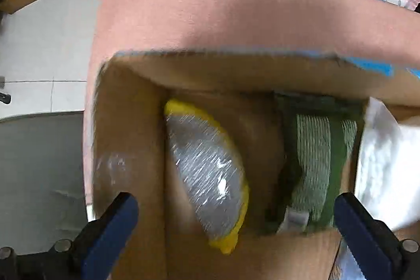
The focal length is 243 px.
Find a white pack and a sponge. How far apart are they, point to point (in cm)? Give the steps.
White pack: at (408, 167), depth: about 15.5 cm
Sponge: at (210, 175), depth: about 17.0 cm
Gap in the image plane: about 15.6 cm
Depth gap = 17.0 - 15.5 = 1.5 cm
Total distance = sqrt(gap in the image plane^2 + depth gap^2) = sqrt(15.6^2 + 1.5^2) = 15.7 cm
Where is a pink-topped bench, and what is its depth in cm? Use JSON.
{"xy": [272, 21], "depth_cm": 21.3}
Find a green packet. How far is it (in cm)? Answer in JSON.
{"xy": [316, 167], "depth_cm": 16.3}
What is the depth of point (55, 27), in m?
0.906
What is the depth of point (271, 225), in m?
0.181
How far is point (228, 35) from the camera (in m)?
0.212
